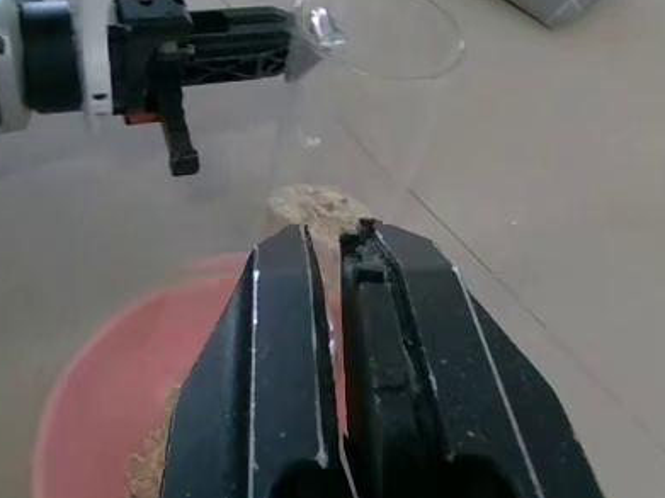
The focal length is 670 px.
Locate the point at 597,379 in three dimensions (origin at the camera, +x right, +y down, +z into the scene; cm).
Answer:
(11.9, 5.8, 32.1)

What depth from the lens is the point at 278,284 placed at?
0.246 feet

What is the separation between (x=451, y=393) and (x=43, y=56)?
242mm

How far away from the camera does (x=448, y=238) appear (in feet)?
1.15

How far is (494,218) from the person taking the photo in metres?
0.37

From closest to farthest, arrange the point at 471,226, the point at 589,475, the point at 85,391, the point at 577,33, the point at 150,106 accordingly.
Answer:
1. the point at 589,475
2. the point at 85,391
3. the point at 150,106
4. the point at 471,226
5. the point at 577,33

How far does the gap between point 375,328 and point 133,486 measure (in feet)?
0.63

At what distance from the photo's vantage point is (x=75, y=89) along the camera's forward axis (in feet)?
0.86

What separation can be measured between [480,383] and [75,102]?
0.816ft

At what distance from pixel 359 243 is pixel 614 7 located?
0.55 metres

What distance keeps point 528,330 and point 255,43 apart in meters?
0.18

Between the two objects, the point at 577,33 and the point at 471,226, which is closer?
the point at 471,226

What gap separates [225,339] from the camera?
0.229 feet

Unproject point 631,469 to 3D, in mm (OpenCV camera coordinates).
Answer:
(123, 90, 296)

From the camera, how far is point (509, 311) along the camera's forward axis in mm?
333

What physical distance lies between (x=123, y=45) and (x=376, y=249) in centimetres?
20.6

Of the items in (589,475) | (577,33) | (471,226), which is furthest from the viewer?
(577,33)

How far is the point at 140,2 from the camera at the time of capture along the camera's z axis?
0.26 meters

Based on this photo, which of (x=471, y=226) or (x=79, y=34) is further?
(x=471, y=226)

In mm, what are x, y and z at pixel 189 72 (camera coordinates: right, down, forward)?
(-63, -78, 287)

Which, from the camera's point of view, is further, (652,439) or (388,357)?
(652,439)

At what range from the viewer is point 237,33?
0.926ft

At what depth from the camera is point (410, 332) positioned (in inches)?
2.79
